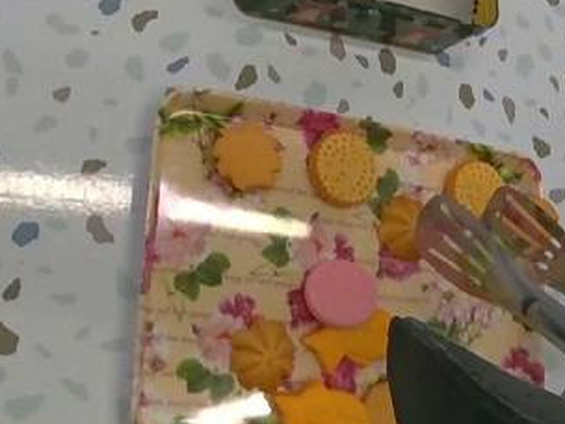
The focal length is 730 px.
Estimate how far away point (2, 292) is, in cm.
38.6
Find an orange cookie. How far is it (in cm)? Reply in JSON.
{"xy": [341, 157], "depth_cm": 46.0}
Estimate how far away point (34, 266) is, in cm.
39.4
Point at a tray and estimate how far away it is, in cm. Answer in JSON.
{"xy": [229, 257], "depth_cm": 43.3}
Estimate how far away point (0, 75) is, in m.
0.399
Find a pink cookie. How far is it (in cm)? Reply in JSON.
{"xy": [341, 291], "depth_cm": 44.1}
